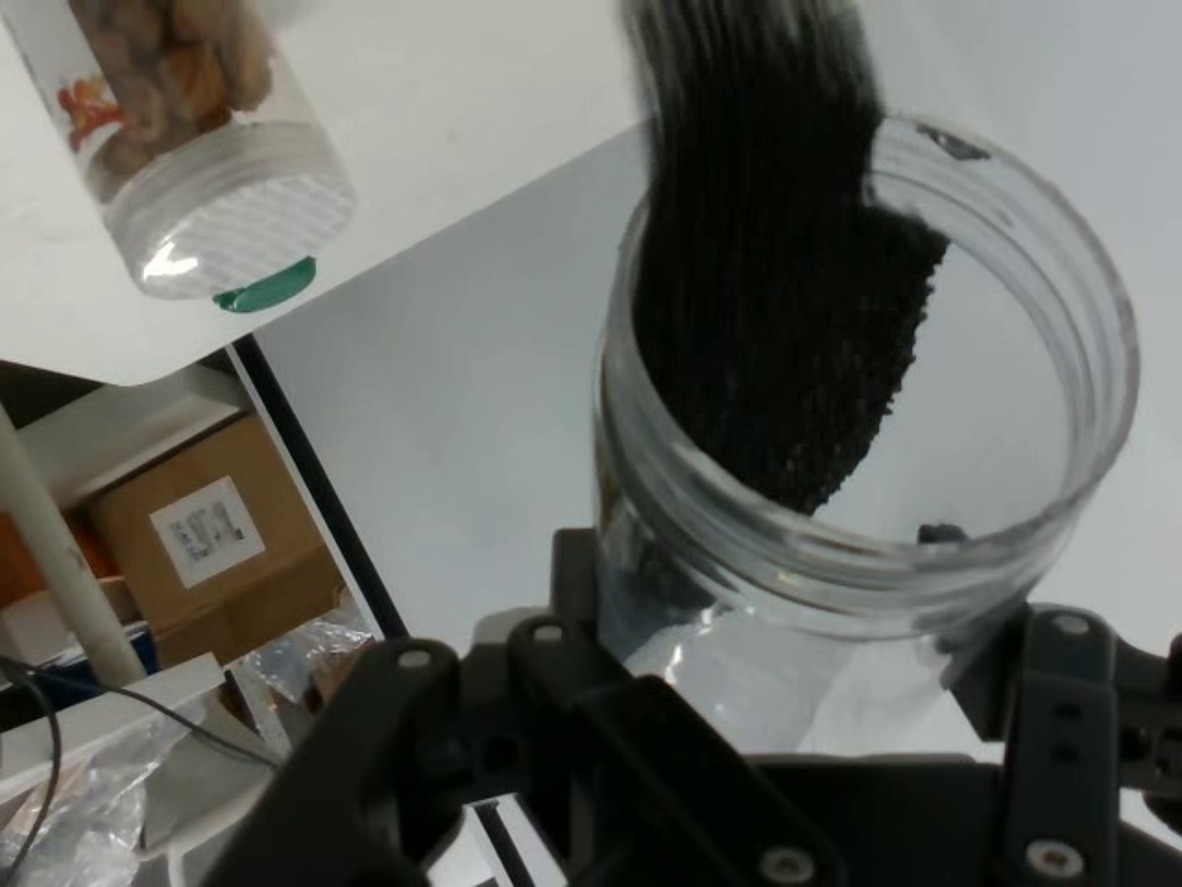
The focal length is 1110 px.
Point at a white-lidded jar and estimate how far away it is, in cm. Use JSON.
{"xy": [207, 161], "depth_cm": 28.4}
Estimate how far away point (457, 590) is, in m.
0.932
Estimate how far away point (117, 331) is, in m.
0.654
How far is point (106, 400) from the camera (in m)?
1.169
